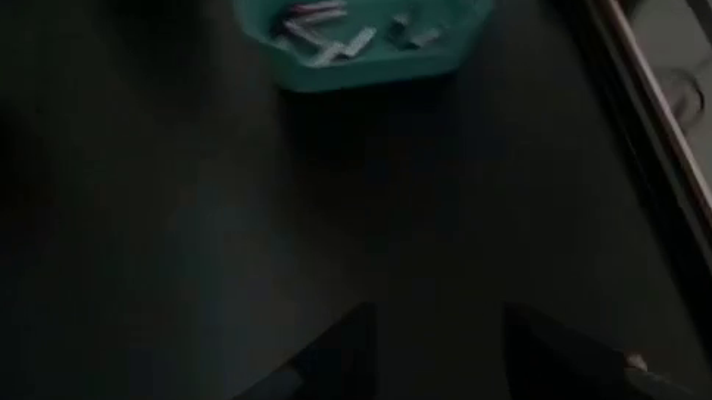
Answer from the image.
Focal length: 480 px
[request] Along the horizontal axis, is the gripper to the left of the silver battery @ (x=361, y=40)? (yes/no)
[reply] No
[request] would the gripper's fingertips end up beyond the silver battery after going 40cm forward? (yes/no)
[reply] Yes
